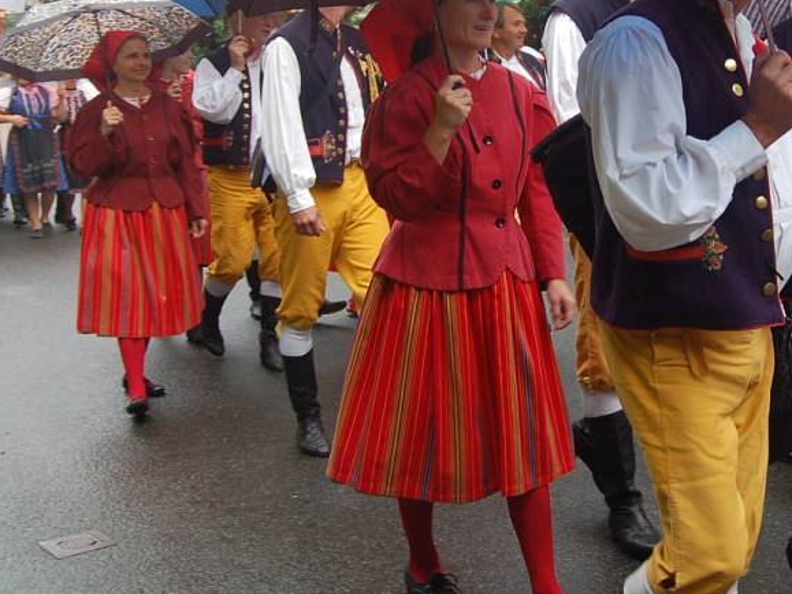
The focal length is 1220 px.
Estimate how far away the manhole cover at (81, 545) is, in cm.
437.1
